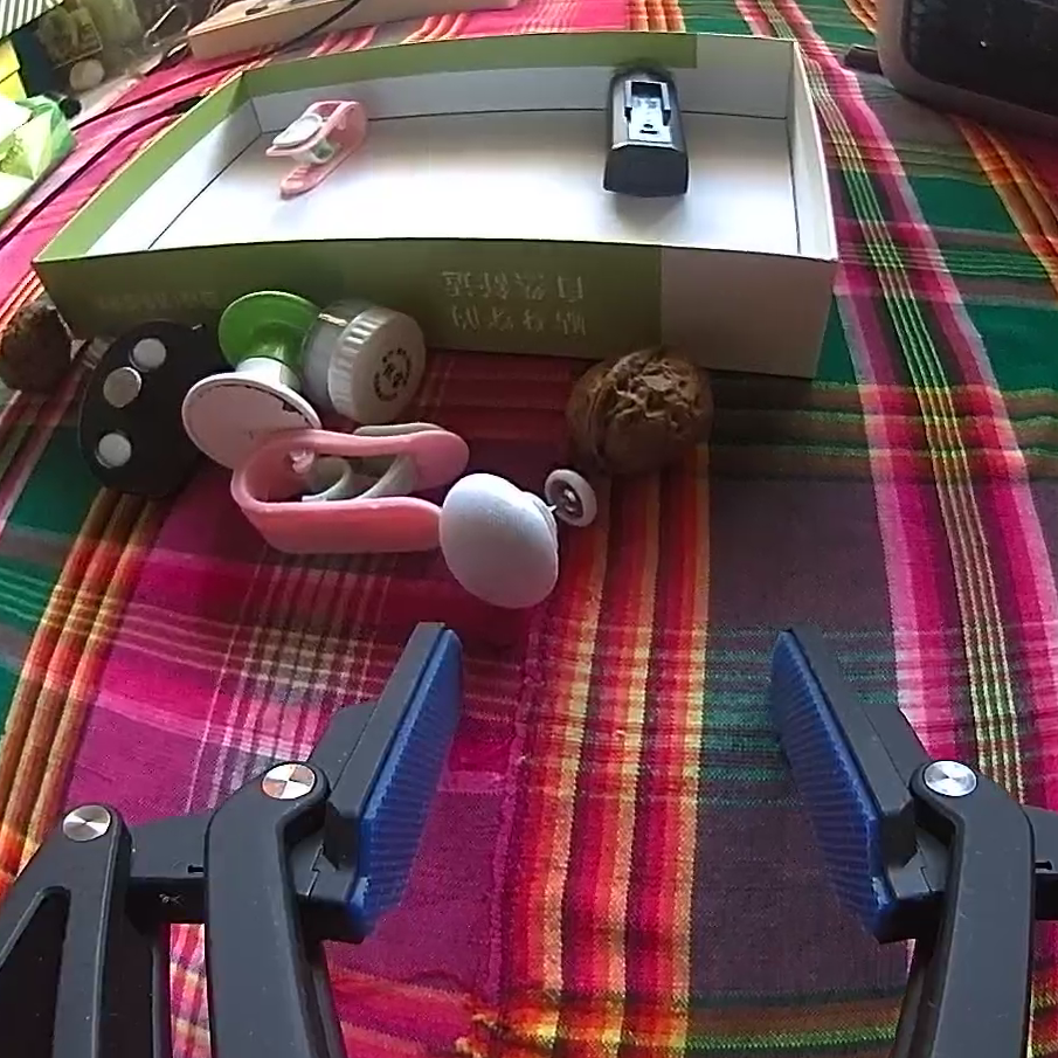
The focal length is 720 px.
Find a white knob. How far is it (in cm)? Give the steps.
Pixel: (498, 537)
Edges: (496, 606), (500, 477)
Span in pixels = sqrt((500 - 496)^2 + (606 - 477)^2) = 129 px
Actual span: about 2.3 cm
Distance from the camera = focal length * actual span / span in pixels = 720 * 2.3 / 129 = 12.8 cm
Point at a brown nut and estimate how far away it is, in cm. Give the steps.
Pixel: (641, 410)
Edges: (567, 422), (713, 402)
Span in pixels = sqrt((713 - 567)^2 + (422 - 402)^2) = 147 px
Actual span: about 2.9 cm
Distance from the camera = focal length * actual span / span in pixels = 720 * 2.9 / 147 = 14.2 cm
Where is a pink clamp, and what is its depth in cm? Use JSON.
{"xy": [346, 495], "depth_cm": 13.8}
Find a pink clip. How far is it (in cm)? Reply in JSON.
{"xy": [317, 138], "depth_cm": 23.2}
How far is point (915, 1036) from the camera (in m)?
0.042
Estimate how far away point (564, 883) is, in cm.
10.2
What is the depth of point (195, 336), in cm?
16.2
